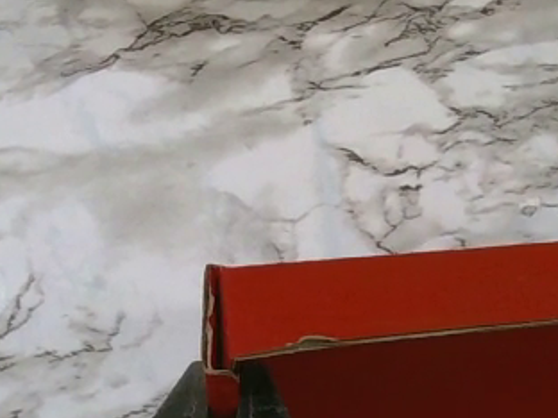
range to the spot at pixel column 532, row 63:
24.8 centimetres
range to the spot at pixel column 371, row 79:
24.7 centimetres
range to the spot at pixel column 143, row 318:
21.0 centimetres
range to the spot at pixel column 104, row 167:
23.4 centimetres
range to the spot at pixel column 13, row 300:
21.3 centimetres
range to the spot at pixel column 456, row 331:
11.3 centimetres
